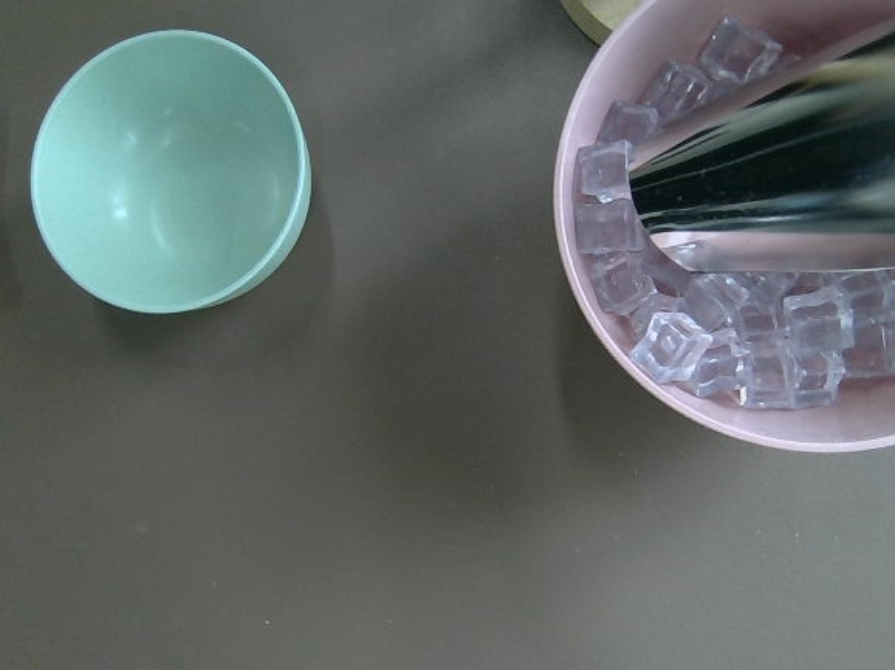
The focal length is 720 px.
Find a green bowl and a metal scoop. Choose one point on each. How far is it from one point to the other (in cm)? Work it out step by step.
Green bowl: pixel (171, 166), depth ≈ 38.1 cm
Metal scoop: pixel (847, 161), depth ≈ 26.2 cm
Offset in the image plane ≈ 30.3 cm
Depth offset = 38.1 − 26.2 = 11.9 cm
Straight-line distance = √(offset in the image plane² + depth offset²) = √(30.3² + 11.9²) = 32.6 cm
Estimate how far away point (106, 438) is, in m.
0.388
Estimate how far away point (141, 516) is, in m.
0.385
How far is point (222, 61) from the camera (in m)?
0.341
